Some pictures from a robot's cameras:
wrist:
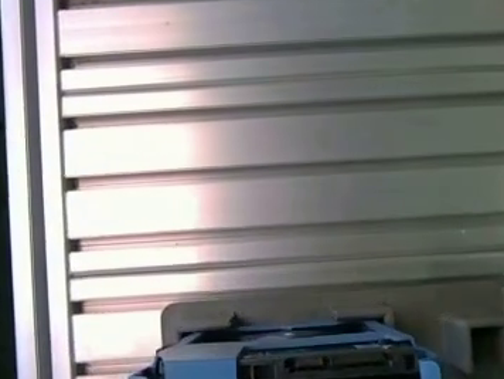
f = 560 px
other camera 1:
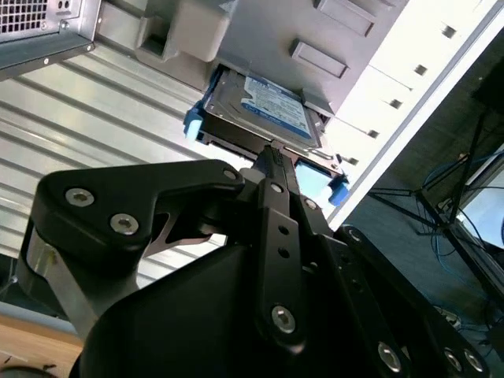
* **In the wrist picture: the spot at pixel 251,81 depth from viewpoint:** 37.5 cm
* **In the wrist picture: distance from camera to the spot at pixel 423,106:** 36.6 cm
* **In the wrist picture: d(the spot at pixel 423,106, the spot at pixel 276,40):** 10.6 cm
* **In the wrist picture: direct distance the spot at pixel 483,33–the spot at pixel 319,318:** 21.5 cm
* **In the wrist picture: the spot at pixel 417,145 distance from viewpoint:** 36.3 cm
